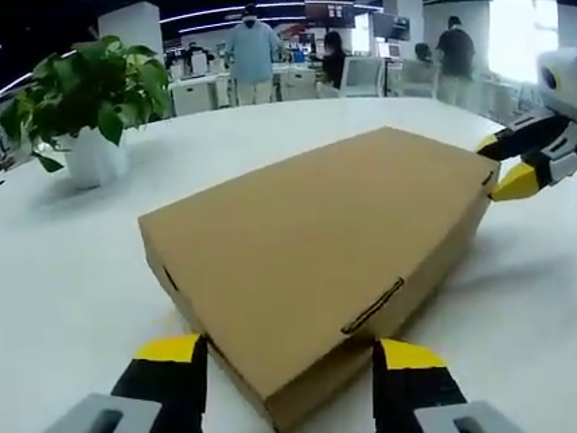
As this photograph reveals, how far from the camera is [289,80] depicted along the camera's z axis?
276.8 centimetres

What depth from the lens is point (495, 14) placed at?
2.94 m

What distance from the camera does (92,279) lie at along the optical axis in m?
0.26

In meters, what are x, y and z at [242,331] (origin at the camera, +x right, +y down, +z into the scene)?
(-0.017, 0.043, 0.099)

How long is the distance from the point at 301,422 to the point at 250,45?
2772 millimetres

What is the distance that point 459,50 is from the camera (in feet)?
7.92

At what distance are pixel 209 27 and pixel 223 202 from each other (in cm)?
682.0

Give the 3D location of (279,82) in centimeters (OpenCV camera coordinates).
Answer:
(-10.3, -141.9, 277.9)

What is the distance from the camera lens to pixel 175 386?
0.07 metres

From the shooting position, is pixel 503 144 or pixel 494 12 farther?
pixel 494 12

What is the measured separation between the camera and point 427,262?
126 mm

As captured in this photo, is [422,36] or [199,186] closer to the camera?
[199,186]

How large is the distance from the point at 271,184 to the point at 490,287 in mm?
220

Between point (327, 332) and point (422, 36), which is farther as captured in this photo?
point (422, 36)

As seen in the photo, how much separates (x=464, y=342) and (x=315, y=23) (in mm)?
3298

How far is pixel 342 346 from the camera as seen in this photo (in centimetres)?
9.4

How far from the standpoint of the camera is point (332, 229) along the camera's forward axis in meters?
0.15

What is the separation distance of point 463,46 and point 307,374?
3.63m

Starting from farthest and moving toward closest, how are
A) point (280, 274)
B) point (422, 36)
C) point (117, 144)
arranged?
point (422, 36) > point (117, 144) > point (280, 274)

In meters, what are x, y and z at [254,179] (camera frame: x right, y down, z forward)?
(-0.024, -0.026, 0.197)

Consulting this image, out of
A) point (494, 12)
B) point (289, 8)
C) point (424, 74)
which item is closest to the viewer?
point (424, 74)

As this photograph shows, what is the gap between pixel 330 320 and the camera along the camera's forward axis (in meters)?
0.10

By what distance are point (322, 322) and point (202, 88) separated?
3.15m
